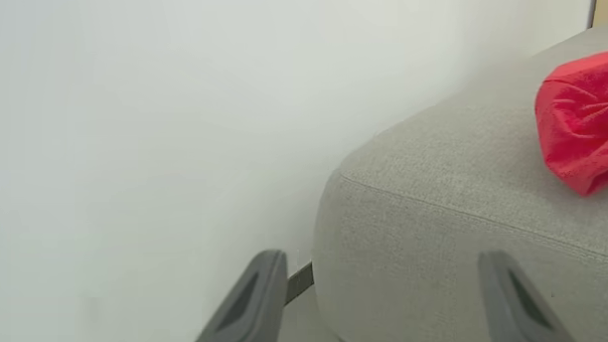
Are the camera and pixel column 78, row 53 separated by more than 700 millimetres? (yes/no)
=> No
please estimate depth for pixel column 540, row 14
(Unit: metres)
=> Around 1.337 metres.
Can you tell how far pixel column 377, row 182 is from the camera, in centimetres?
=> Roughly 50.0 centimetres from the viewpoint.
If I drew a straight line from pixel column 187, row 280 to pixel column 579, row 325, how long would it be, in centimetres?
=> About 51.2 centimetres apart.
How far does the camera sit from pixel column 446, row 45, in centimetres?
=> Close to 101.2 centimetres.
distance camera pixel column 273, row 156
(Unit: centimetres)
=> 75.5 centimetres.
